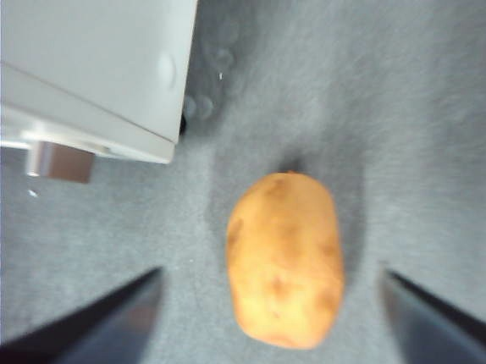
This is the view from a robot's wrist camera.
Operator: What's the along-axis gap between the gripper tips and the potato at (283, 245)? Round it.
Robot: 5 cm
